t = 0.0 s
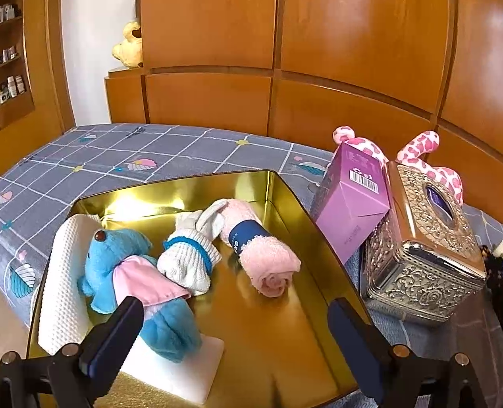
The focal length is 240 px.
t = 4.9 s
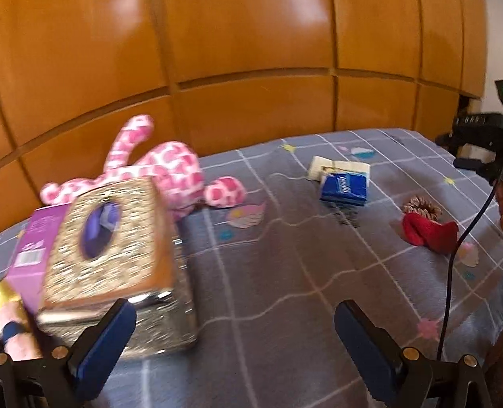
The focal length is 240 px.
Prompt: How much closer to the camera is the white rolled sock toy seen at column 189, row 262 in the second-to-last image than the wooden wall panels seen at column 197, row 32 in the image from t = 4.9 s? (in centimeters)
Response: 17.9

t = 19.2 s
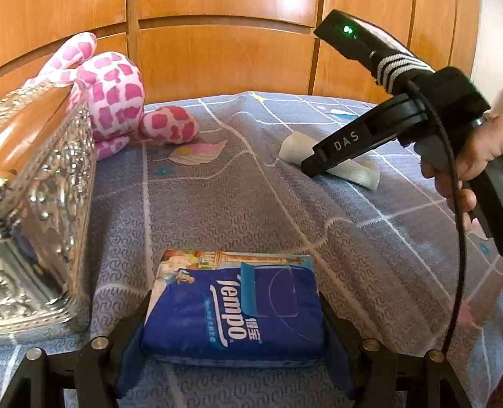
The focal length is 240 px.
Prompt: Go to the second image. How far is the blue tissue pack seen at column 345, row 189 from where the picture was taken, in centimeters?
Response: 34.5

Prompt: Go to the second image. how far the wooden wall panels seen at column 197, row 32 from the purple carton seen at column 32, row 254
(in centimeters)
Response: 45.5

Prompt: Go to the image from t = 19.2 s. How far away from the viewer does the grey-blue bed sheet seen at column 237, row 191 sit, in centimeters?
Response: 19.5

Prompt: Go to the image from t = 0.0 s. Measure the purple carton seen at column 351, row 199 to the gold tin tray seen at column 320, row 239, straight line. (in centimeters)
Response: 4.9

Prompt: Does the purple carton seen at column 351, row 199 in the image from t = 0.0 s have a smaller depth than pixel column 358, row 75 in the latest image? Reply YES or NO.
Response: YES

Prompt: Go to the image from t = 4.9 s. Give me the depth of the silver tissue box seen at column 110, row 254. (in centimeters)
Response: 15.4

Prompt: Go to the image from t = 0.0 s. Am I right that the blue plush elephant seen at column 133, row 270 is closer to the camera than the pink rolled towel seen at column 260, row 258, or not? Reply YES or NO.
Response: YES

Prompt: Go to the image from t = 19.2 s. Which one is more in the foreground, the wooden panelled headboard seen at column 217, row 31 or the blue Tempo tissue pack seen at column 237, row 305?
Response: blue Tempo tissue pack

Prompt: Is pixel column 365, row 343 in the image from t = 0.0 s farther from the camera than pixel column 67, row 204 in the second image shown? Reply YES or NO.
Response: NO

